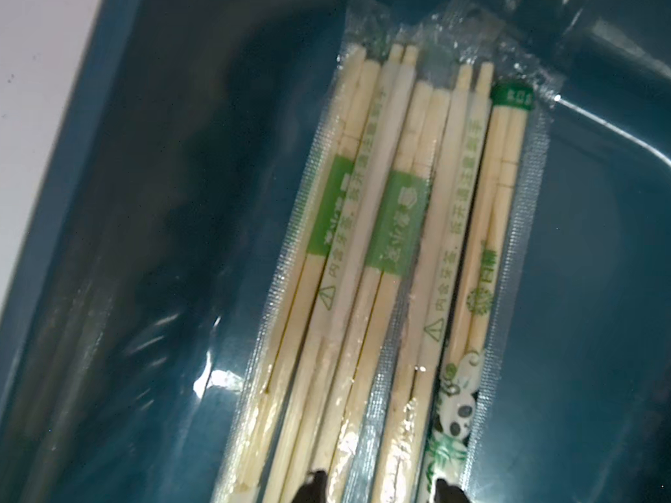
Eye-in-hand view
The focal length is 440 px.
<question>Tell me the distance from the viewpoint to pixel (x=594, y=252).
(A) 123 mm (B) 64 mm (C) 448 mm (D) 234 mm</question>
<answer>A</answer>
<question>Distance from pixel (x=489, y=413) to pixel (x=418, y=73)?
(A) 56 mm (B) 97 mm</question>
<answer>B</answer>
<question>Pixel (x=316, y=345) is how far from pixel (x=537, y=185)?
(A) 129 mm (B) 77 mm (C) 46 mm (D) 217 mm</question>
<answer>B</answer>
